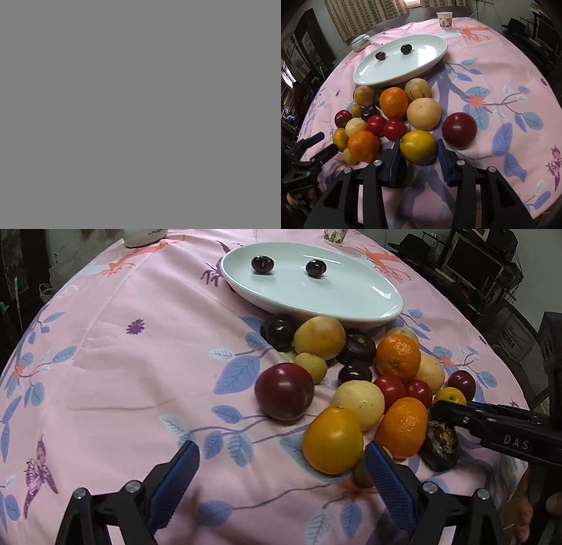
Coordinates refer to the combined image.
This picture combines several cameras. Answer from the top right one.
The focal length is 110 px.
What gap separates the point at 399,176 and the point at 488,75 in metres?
0.222

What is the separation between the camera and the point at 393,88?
0.486 feet

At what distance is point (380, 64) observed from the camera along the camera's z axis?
0.276 metres

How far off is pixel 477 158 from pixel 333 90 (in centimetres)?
48.8

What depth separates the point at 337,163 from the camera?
0.426 feet

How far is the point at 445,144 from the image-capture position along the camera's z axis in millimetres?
129

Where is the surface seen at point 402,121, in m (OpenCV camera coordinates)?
(-0.026, 0.009, 0.160)

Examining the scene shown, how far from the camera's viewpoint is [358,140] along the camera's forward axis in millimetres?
117

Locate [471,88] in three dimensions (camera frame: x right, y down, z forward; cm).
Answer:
(8.5, -4.4, 16.1)

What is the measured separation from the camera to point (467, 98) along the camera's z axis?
154 millimetres

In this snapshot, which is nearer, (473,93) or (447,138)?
(447,138)

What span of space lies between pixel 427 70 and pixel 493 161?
0.193 metres

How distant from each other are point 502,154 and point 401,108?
14.4cm

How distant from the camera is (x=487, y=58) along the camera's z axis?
0.614 ft

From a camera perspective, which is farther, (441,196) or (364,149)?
(364,149)

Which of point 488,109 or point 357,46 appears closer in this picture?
point 488,109

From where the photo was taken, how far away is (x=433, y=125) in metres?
0.131

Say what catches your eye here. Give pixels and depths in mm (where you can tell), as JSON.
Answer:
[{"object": "pale green oval plate", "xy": [386, 80], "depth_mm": 168}, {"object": "large dark red plum", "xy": [459, 130], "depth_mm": 103}, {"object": "lidded ceramic jar", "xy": [361, 42], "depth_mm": 476}, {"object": "paper cup", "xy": [444, 17]}, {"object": "yellow lemon", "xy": [419, 147], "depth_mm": 101}]
